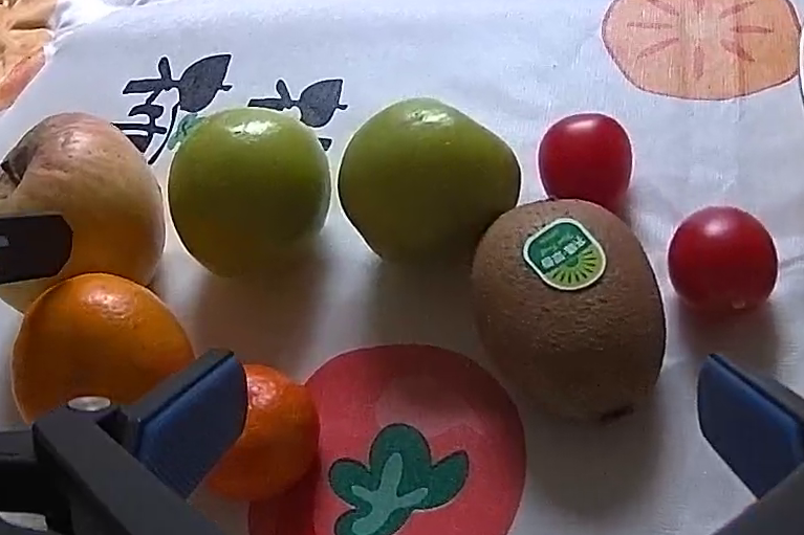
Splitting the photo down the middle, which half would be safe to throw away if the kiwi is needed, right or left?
left
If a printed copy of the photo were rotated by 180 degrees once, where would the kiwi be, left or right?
left
